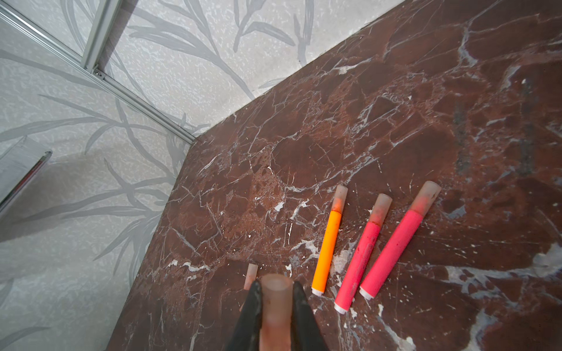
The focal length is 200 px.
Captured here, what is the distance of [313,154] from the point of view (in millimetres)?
358

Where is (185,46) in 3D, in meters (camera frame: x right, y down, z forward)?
(-0.254, -0.354, 0.572)

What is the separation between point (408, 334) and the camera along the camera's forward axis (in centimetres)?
17.9

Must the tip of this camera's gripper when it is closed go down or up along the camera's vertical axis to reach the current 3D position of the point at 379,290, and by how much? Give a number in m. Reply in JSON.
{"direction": "down", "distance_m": 0.061}

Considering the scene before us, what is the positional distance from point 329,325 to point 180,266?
1.266ft

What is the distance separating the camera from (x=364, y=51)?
393mm

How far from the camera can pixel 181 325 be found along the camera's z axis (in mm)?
381

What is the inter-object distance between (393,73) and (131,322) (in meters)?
0.780

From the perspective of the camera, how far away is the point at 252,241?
357 millimetres

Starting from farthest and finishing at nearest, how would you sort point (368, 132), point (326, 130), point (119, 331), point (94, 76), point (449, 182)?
1. point (94, 76)
2. point (119, 331)
3. point (326, 130)
4. point (368, 132)
5. point (449, 182)

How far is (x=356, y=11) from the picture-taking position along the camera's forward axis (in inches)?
17.42

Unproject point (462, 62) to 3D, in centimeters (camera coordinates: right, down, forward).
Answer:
(24.7, -14.1, 25.8)

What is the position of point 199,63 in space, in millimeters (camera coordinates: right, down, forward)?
(-227, -327, 609)

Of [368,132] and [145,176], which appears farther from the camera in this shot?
[145,176]

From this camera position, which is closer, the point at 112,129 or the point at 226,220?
the point at 226,220

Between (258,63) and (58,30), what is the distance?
1.964 ft

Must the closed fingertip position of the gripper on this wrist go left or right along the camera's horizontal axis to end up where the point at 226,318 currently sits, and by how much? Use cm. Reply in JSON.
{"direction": "left", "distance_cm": 7.4}

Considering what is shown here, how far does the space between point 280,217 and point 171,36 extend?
22.43 inches

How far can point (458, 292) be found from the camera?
0.561ft

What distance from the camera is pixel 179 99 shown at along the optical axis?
739 millimetres

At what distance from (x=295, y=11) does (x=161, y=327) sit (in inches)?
28.53

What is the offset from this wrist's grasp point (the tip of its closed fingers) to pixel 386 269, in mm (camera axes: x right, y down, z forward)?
(117, 38, 108)

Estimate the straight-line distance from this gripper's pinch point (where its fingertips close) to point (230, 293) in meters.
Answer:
0.288

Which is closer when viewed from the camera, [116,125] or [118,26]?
[118,26]

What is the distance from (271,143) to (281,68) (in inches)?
10.03

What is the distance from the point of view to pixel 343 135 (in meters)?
0.333

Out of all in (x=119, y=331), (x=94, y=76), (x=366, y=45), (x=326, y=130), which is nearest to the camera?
(x=326, y=130)
